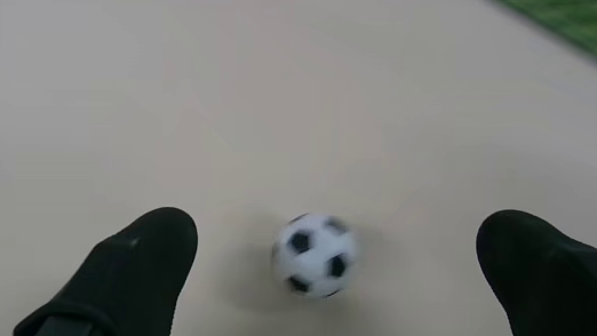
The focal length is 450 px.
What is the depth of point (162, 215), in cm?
9.5
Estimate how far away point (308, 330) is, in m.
0.115
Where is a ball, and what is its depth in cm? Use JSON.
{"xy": [316, 255], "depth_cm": 11.7}
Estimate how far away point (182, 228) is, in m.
0.100
